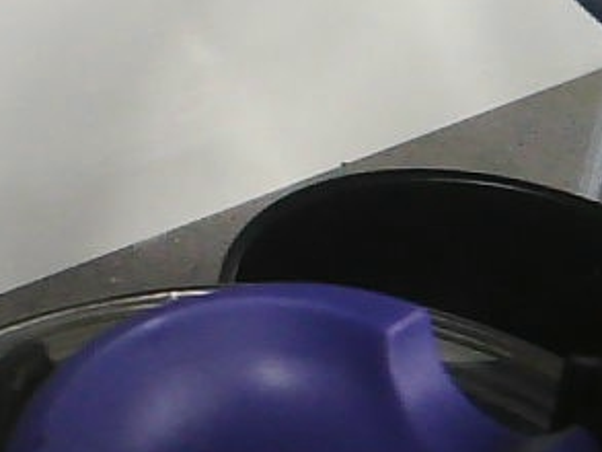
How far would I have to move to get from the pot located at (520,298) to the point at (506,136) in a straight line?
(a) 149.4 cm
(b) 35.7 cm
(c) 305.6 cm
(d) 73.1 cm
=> b
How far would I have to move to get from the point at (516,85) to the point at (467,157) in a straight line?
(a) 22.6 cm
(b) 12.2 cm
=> b
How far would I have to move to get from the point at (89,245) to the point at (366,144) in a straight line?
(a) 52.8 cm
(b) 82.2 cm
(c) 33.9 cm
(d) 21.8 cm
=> d
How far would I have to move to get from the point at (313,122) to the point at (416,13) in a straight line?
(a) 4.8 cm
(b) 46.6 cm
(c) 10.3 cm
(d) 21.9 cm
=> c
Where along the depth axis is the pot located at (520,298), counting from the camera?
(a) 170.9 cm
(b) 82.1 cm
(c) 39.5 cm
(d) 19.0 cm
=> c
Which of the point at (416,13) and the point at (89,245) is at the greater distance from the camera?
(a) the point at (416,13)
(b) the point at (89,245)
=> a
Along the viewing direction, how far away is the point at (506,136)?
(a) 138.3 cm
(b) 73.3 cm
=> b
